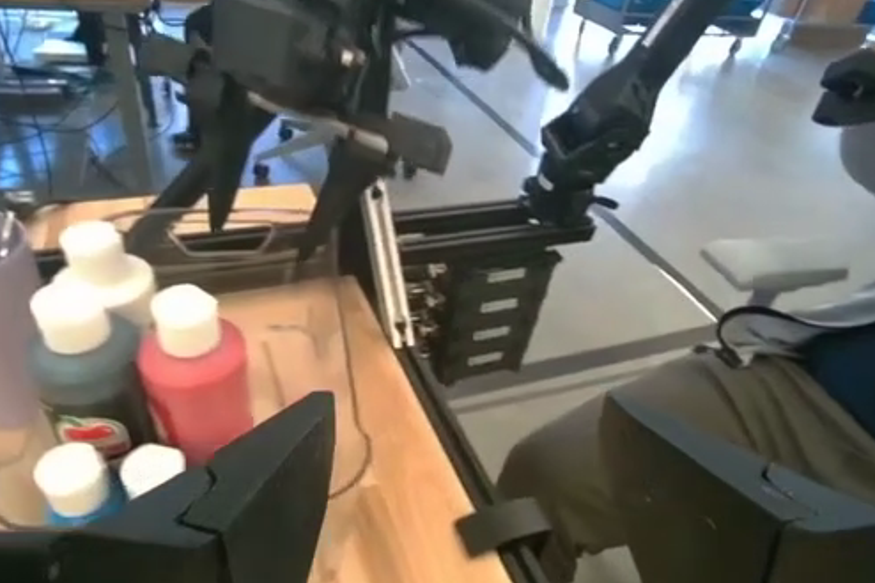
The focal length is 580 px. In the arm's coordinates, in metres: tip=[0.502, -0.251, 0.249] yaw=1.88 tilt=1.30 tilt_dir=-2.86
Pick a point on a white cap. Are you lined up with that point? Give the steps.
White cap: pixel (186, 309)
Spot straight below the gripper: below the image
Gap right in the image ≈ -0.106 m
Gap up in the image ≈ 0.131 m
Image right, in the arm's axes = (cos(yaw), sin(yaw)) = (cos(1.88), sin(1.88)) = (-0.304, 0.953)
Image up, in the arm's axes = (-sin(yaw), cos(yaw)) = (-0.953, -0.304)
Move = gap right × image right + gap up × image up = -0.106 × (-0.304, 0.953) + 0.131 × (-0.953, -0.304) = (-0.093, -0.141) m
Goal = tip + move = (0.502, -0.251) + (-0.093, -0.141) = (0.409, -0.392) m
Length of the move = √((-0.093)² + (-0.141)²) = 0.169 m
Lined up (within 0.02 m)? 0.169 ≥ 0.02, so no
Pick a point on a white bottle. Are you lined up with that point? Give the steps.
White bottle: pixel (103, 268)
Spot straight below the gripper: below the image
Gap right in the image ≈ -0.163 m
Gap up in the image ≈ 0.172 m
Image right, in the arm's axes = (cos(yaw), sin(yaw)) = (cos(1.88), sin(1.88)) = (-0.304, 0.953)
Image up, in the arm's axes = (-sin(yaw), cos(yaw)) = (-0.953, -0.304)
Move = gap right × image right + gap up × image up = -0.163 × (-0.304, 0.953) + 0.172 × (-0.953, -0.304) = (-0.114, -0.208) m
Goal = tip + move = (0.502, -0.251) + (-0.114, -0.208) = (0.388, -0.459) m
Length of the move = √((-0.114)² + (-0.208)²) = 0.237 m
Lined up (within 0.02 m)? 0.237 ≥ 0.02, so no
